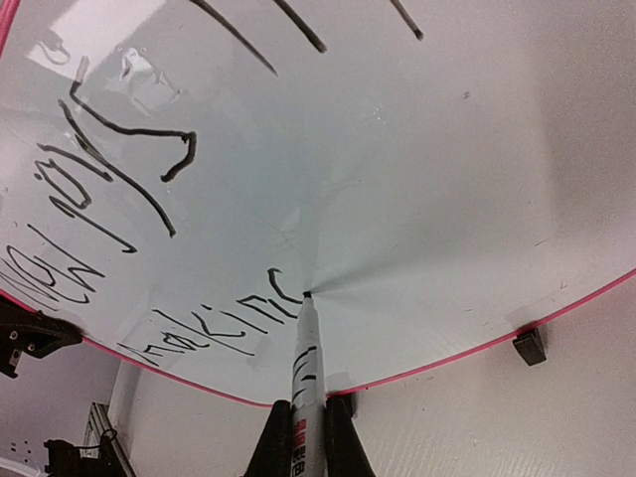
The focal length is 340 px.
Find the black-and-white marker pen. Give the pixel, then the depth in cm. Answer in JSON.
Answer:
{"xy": [310, 382], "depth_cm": 9.9}

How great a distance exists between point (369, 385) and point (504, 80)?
22.9 cm

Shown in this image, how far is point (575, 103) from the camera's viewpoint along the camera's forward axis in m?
0.077

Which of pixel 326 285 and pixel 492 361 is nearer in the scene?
pixel 326 285

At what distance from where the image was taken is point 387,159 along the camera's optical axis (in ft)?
0.315

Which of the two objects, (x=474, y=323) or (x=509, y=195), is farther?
(x=474, y=323)

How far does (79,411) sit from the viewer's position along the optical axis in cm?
59.3

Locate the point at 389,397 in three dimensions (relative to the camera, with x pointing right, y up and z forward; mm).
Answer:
(62, -124, 246)

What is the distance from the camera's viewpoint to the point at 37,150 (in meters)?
0.089

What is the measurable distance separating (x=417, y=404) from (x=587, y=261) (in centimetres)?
15.8

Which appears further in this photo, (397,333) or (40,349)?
(40,349)

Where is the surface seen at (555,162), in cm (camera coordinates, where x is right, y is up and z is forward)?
(8.3, 2.6, 9.4)

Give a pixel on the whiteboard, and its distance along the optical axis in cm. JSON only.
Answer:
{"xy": [447, 199], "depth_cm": 10.7}

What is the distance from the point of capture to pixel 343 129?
89mm

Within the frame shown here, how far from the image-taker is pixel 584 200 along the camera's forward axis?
105mm

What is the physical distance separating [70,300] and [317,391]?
0.156 meters

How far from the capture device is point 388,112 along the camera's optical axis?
3.34 inches

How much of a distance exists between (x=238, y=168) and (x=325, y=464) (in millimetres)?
85

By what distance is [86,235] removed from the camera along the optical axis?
12.1cm
